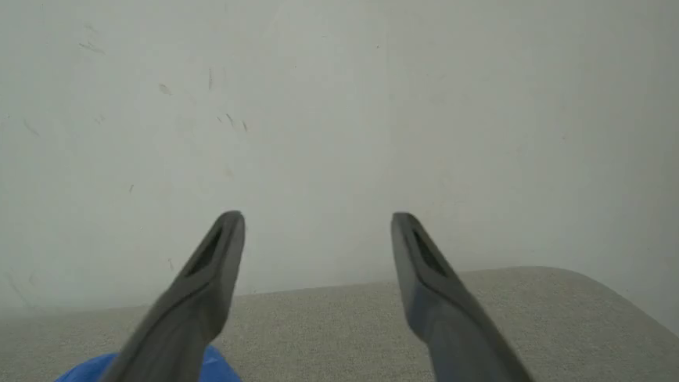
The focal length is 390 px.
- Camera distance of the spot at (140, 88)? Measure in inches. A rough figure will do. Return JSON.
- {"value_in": 19}
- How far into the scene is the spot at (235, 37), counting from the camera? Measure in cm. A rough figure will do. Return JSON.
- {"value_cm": 47}
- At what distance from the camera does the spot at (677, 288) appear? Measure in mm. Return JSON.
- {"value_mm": 646}
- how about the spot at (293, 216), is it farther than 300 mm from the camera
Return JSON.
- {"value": true}
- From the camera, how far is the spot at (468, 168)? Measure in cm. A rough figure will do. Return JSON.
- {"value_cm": 55}
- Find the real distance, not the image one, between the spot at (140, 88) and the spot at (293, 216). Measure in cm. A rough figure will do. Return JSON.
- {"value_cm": 27}
